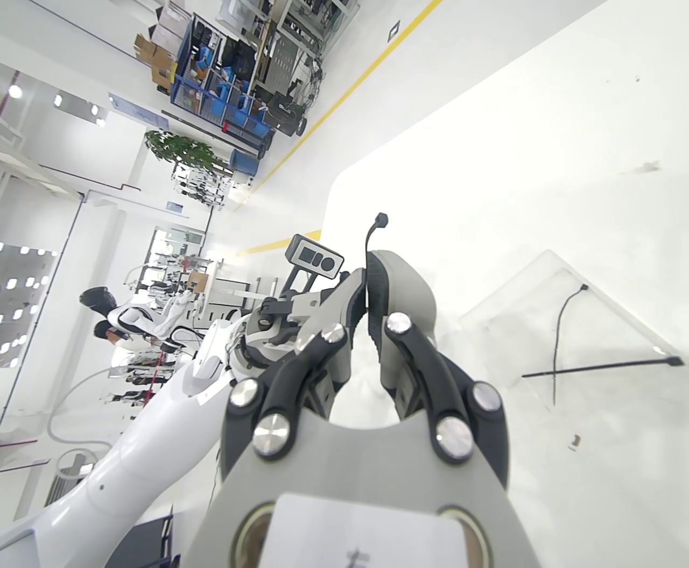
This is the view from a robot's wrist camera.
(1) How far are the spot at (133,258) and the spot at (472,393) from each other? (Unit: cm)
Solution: 635.3 cm
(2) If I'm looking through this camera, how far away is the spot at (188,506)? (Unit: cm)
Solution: 307.5 cm
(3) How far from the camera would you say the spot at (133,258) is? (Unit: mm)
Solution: 4586 mm
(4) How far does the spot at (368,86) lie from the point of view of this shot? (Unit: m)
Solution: 2.088 m
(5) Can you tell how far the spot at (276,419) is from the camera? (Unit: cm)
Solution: 5.8 cm
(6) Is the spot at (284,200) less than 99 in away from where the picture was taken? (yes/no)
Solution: No
